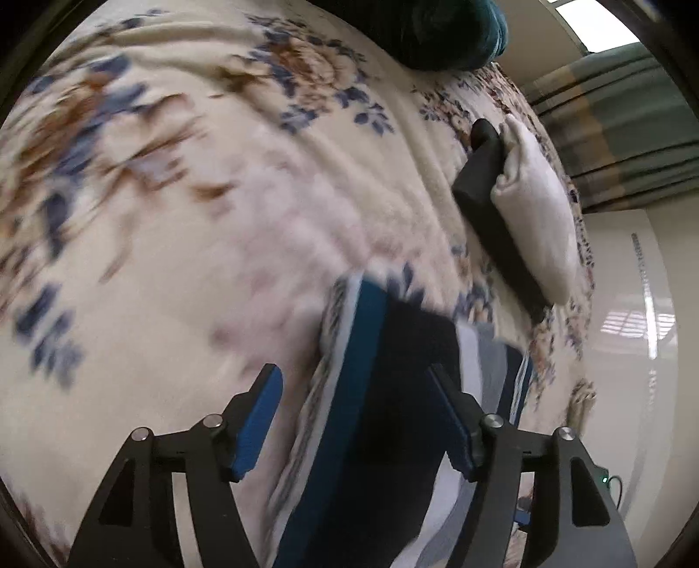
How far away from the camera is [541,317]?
37.9 cm

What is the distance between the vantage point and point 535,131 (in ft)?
2.020

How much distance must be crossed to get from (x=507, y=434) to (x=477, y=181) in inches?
12.95

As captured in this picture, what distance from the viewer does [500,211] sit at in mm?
296

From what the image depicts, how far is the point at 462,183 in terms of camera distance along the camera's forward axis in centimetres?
29.6

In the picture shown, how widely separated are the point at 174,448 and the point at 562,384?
66.2 cm

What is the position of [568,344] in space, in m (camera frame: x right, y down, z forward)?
(0.502, 0.116, 0.465)

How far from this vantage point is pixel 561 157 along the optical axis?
101.6 centimetres

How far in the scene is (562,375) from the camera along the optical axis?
43.8 cm

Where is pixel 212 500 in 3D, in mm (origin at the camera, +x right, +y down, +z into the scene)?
(-32, 48, 42)

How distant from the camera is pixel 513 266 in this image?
1.062 ft

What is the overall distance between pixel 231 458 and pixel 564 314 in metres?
0.646

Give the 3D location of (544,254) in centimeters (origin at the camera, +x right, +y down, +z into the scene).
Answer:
(27.0, -5.6, 30.3)

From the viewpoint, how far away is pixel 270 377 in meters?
0.099

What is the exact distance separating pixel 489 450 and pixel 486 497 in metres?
0.020

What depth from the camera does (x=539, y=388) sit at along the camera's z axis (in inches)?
14.25

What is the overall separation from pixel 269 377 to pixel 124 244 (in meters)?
0.116
